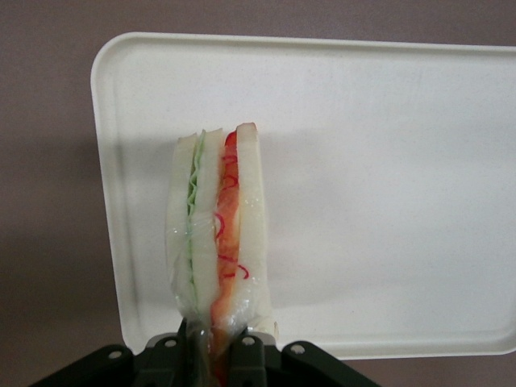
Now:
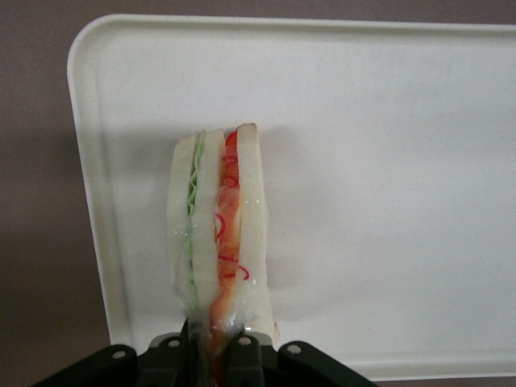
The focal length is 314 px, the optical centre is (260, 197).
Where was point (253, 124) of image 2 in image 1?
[252, 124]
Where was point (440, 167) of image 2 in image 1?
[413, 165]
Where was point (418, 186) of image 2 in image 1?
[394, 182]
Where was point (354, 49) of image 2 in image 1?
[337, 63]
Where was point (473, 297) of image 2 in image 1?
[446, 283]
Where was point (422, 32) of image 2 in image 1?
[395, 49]
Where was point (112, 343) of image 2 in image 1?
[121, 322]
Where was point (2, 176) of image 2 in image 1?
[28, 170]
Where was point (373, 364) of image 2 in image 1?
[357, 344]
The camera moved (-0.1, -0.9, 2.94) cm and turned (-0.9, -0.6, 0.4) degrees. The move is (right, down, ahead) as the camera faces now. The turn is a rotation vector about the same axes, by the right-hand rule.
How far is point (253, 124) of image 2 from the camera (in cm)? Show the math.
Same point in image 1: (252, 124)
Lens distortion: small
Corrected for the turn = (252, 124) rotated by (0.9, 0.6, -0.4) degrees = (255, 119)
Parallax in y = 119 − 124 = -5 px, too small to triangulate
Depth by eye ≈ 18.3 cm
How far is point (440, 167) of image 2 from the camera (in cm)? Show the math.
Same point in image 1: (413, 165)
Lens distortion: small
Corrected for the turn = (413, 165) rotated by (0.9, 0.6, -0.4) degrees = (417, 159)
Parallax in x = 417 − 440 = -23 px
Pixels from centre = 417 − 260 = 157 px
Depth = (focal length × move right − pixels from centre × move ahead) / parallax = (314 × (-0.1) − 157 × 2.94) / (-23) = (-31.4 − 461.58) / (-23) = -492.98 / (-23) = 21.4 cm
